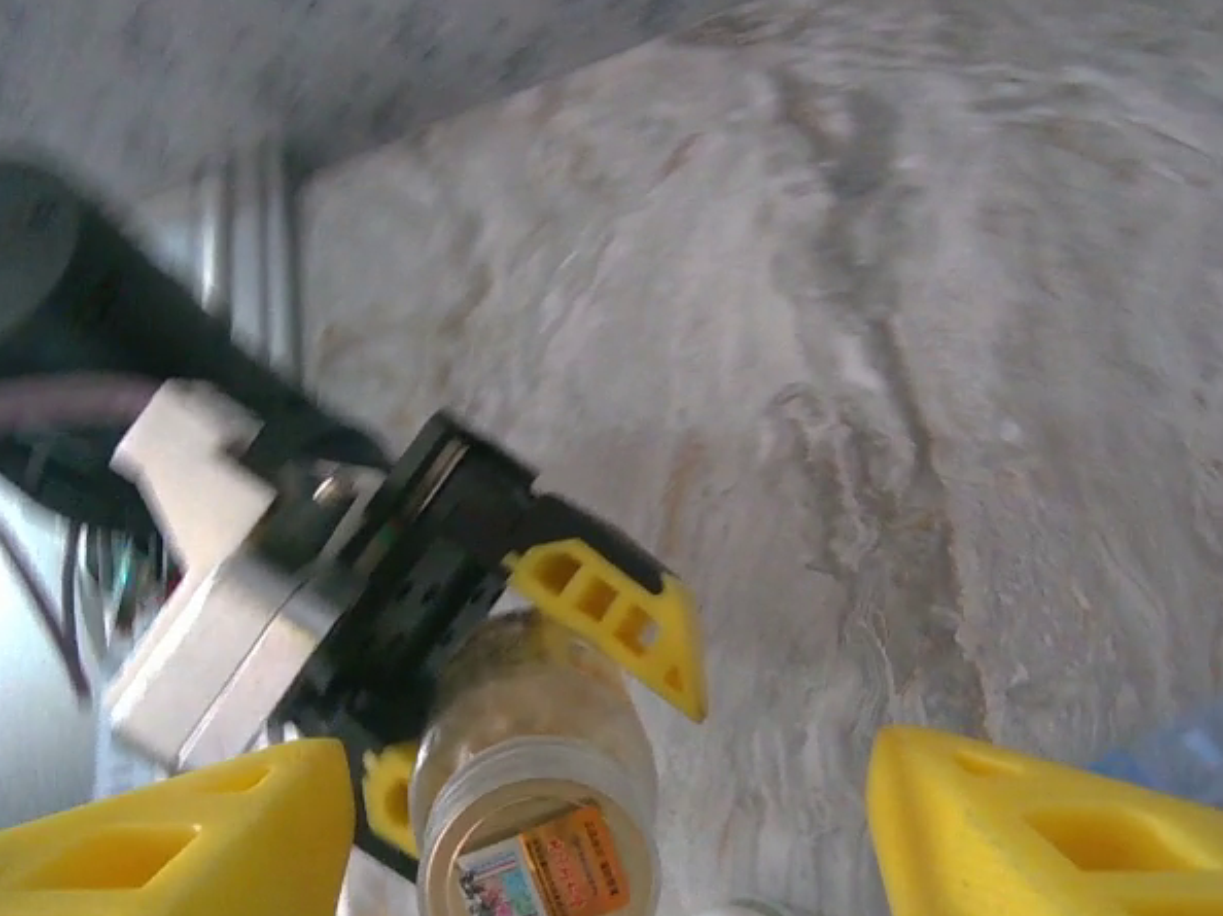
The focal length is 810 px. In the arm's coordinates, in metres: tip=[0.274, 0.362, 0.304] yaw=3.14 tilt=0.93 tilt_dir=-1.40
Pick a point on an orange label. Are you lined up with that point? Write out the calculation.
Orange label: pixel (577, 867)
Going straight down, the gripper lands at: (765, 840)
Error right in the picture ~ -0.016 m
Error up in the picture ~ -0.010 m
Picture right, in the arm's axes = (cos(yaw), sin(yaw)) = (cos(3.14), sin(3.14)) = (-1.000, 0.002)
Picture up, in the arm's axes = (-sin(yaw), cos(yaw)) = (-0.002, -1.000)
Move = error right * picture right + error up * picture up = -0.016 * (-1.000, 0.002) + (-0.010) * (-0.002, -1.000) = (0.016, 0.010) m
Goal = tip + move = (0.274, 0.362) + (0.016, 0.010) = (0.290, 0.372) m
Distance to move = sqrt(0.016**2 + 0.010**2) = 0.019 m
Lined up (within 0.02 m)? 0.019 < 0.02, so yes
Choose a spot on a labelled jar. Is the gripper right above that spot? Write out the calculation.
Labelled jar: pixel (536, 768)
Going straight down, the gripper lands at: (765, 840)
Error right in the picture ~ -0.021 m
Error up in the picture ~ 0.004 m
Picture right, in the arm's axes = (cos(yaw), sin(yaw)) = (cos(3.14), sin(3.14)) = (-1.000, 0.002)
Picture up, in the arm's axes = (-sin(yaw), cos(yaw)) = (-0.002, -1.000)
Move = error right * picture right + error up * picture up = -0.021 * (-1.000, 0.002) + 0.004 * (-0.002, -1.000) = (0.021, -0.004) m
Goal = tip + move = (0.274, 0.362) + (0.021, -0.004) = (0.295, 0.358) m
Distance to move = sqrt(0.021**2 + (-0.004)**2) = 0.021 m
Lined up (within 0.02 m)? 0.021 >= 0.02, so no
